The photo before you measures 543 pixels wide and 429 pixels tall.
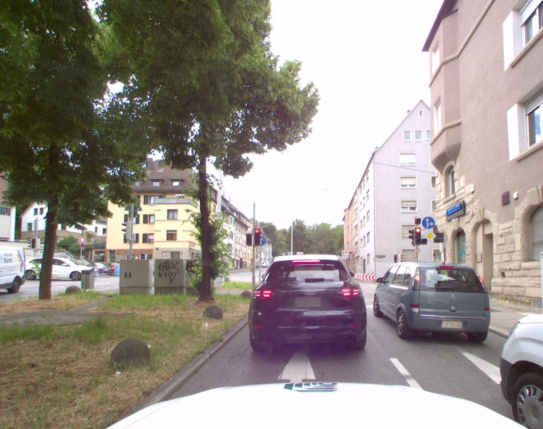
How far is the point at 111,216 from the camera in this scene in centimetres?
1001

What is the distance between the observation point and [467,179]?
1393cm

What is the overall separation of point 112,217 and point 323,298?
25.6 feet

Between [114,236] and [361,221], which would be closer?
[361,221]

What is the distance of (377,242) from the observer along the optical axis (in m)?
35.0

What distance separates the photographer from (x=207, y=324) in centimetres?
703

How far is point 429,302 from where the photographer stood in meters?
5.77

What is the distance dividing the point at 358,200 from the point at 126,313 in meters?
45.5

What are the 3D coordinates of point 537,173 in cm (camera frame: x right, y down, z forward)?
(807, -124, 933)

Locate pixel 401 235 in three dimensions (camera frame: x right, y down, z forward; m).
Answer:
(14.41, 2.23, 34.71)

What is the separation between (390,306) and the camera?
707 cm

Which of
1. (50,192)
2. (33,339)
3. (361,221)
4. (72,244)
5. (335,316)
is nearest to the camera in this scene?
(335,316)

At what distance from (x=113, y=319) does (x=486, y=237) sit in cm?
1332

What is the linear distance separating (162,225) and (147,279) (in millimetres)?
38042

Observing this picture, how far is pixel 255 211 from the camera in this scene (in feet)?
53.1

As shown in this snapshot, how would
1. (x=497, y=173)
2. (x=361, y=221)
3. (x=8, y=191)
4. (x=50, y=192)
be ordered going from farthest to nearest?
(x=361, y=221) > (x=497, y=173) > (x=50, y=192) > (x=8, y=191)

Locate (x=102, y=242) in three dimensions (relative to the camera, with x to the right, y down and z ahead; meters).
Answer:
(-28.57, 5.02, 59.24)

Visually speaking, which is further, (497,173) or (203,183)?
(497,173)

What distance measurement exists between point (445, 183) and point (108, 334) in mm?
16375

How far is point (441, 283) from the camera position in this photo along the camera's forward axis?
6.26m

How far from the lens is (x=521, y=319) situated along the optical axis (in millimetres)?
2684

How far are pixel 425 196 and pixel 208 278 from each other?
1240 inches

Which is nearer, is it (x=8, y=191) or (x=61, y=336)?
(x=61, y=336)
